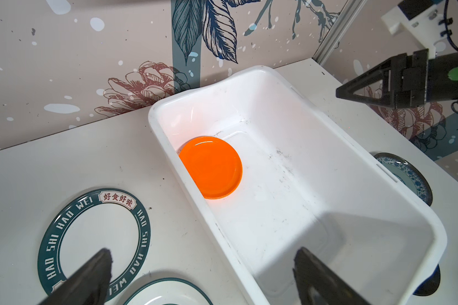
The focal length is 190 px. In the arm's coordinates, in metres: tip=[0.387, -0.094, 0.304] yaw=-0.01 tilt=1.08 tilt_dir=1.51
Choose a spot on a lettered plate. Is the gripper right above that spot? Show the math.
Lettered plate: pixel (93, 231)
Where the gripper would land: (184, 281)
Offset right in the picture ≈ -0.174 m
Offset up in the picture ≈ 0.074 m
Picture right, in the arm's axes = (cos(yaw), sin(yaw)) = (cos(-0.01), sin(-0.01)) = (1.000, -0.010)
Picture up, in the arm's axes = (-sin(yaw), cos(yaw)) = (0.010, 1.000)
Move = offset right × picture right + offset up × picture up = -0.174 × (1.000, -0.010) + 0.074 × (0.010, 1.000) = (-0.173, 0.076) m
New position = tip + move = (0.387, -0.094) + (-0.173, 0.076) = (0.214, -0.018) m
Length of the move = √((-0.173)² + 0.076²) = 0.189 m
Lined up (within 0.02 m)? 0.189 ≥ 0.02, so no
